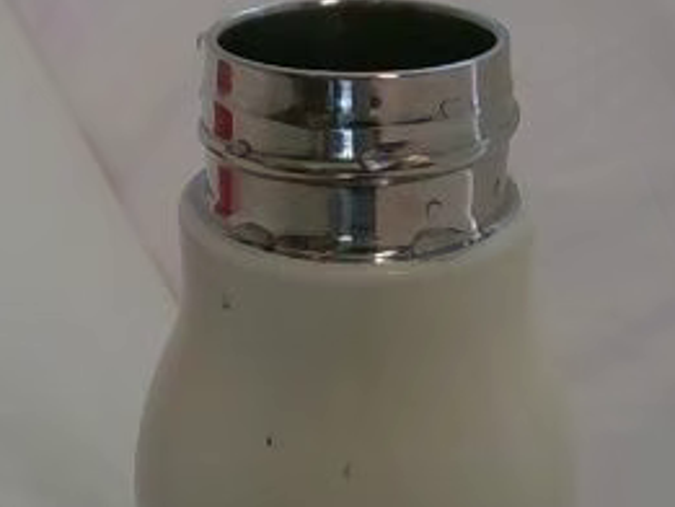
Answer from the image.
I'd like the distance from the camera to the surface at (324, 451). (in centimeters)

Roughly 12.6 centimeters.

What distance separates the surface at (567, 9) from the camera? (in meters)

Roughly 0.466 meters.

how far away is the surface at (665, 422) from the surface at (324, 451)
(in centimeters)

Roughly 36.4 centimeters.

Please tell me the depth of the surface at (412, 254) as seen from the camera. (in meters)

Roughly 0.120 meters.

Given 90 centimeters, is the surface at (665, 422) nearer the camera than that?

Yes.

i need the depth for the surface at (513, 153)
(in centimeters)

Roughly 47.5 centimeters.

